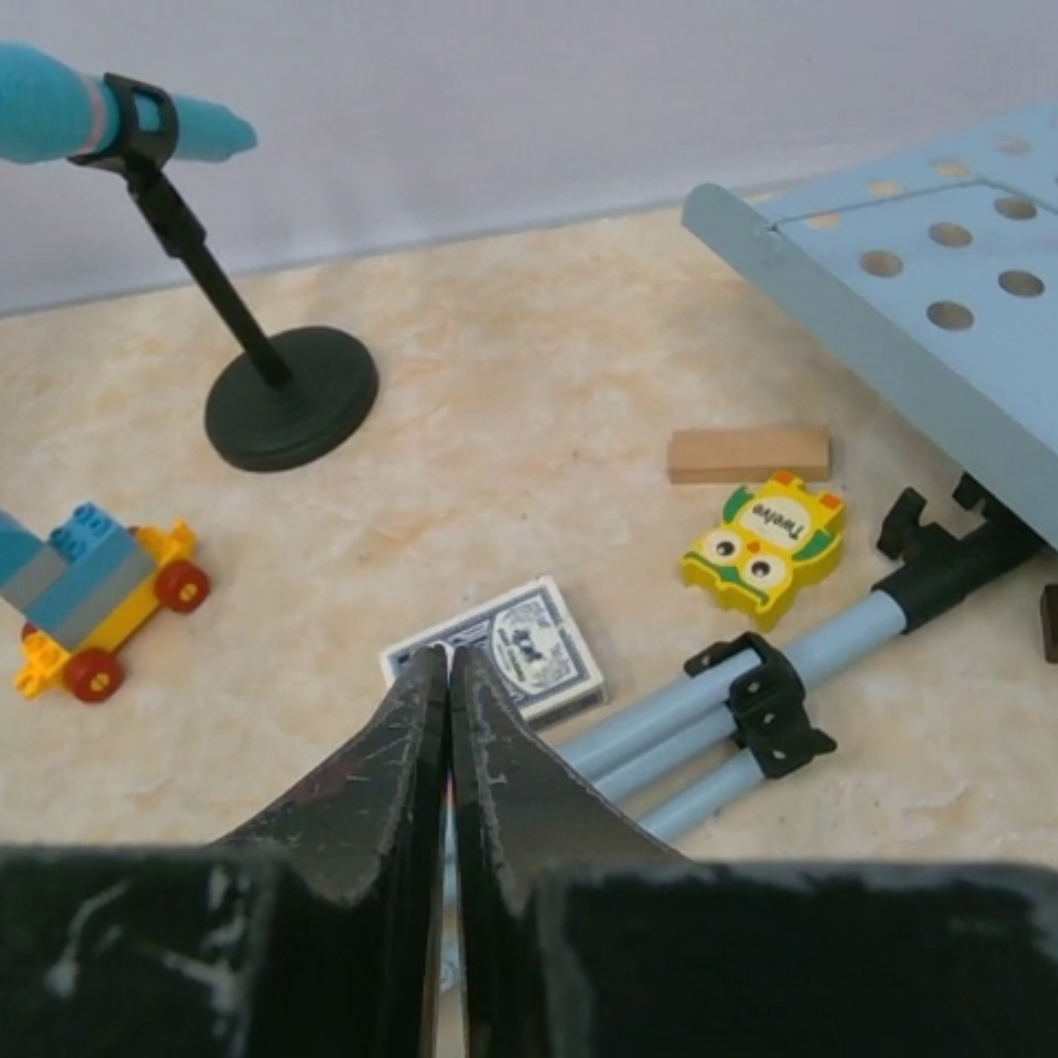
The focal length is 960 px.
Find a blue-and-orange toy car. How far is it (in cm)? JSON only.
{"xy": [89, 578], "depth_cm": 47.7}
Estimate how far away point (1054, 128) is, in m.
0.47
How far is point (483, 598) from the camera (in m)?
0.47
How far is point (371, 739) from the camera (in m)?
0.10
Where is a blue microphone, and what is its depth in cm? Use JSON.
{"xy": [12, 104], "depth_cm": 36.2}
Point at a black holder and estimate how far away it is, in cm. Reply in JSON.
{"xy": [298, 391], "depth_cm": 57.9}
